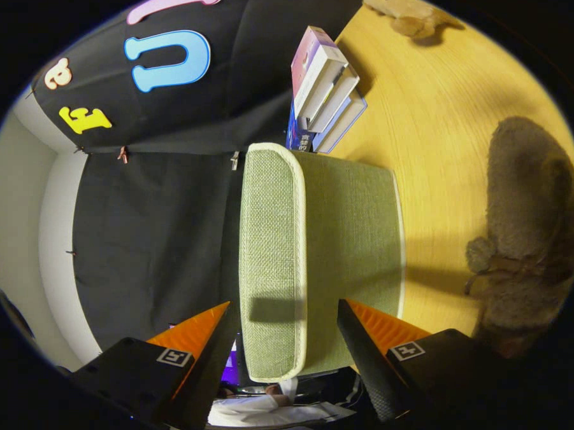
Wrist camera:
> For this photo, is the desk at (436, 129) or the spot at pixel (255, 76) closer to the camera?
The desk at (436, 129) is in front.
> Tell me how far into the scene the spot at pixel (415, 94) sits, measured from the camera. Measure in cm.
The spot at pixel (415, 94) sits about 17 cm away.
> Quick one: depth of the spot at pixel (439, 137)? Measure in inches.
6 in.
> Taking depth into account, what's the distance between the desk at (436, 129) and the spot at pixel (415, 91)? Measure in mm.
Close to 70 mm.
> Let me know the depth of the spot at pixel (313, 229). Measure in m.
Close to 0.19 m.
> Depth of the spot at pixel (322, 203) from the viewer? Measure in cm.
I'd estimate 20 cm.
